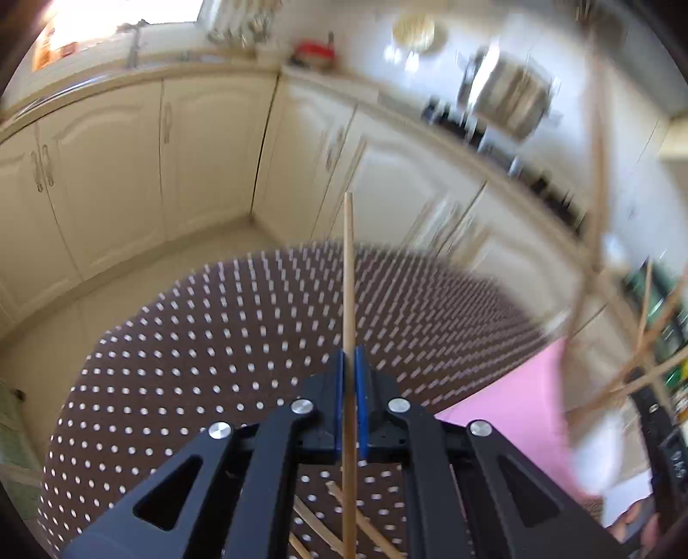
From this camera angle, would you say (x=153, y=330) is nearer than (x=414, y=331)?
Yes

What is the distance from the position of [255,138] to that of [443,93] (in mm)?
837

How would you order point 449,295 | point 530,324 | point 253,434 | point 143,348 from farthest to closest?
1. point 530,324
2. point 449,295
3. point 143,348
4. point 253,434

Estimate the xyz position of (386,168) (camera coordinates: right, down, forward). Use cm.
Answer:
(10.6, -31.8, 64.8)

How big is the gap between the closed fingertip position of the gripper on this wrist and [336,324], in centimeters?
6.7

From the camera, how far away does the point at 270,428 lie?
6.8 cm

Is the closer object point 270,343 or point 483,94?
point 270,343

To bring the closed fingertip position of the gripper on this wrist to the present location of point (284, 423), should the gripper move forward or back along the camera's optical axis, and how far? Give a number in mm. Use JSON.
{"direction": "back", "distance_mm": 60}

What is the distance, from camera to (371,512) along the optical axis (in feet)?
0.381

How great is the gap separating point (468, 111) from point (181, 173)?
973mm

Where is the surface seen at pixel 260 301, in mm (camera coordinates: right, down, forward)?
(-63, 10, 187)

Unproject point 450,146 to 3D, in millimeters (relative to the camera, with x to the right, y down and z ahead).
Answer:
(237, -321, 507)

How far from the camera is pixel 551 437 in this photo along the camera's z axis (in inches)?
2.38

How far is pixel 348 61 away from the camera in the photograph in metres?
1.071

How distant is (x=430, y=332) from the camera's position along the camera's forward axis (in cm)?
22.2

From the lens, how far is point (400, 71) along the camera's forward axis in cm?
94.6

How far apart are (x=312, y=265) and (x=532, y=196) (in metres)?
0.585

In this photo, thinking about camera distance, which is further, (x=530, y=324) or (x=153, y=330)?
(x=530, y=324)

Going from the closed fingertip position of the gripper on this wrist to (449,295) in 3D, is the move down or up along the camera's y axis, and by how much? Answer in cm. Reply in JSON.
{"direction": "up", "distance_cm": 2.7}

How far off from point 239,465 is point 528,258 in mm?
625

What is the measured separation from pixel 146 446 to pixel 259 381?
0.281ft

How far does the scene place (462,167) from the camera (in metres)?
0.513

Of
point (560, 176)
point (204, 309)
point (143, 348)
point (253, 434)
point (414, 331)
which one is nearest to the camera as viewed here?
point (253, 434)

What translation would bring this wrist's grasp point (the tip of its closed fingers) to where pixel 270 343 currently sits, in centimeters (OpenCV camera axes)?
(-5.0, 0.2, 3.9)

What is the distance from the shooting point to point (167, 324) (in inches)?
5.85

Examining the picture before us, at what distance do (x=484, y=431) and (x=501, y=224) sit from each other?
0.566 meters

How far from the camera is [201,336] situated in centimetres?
15.4
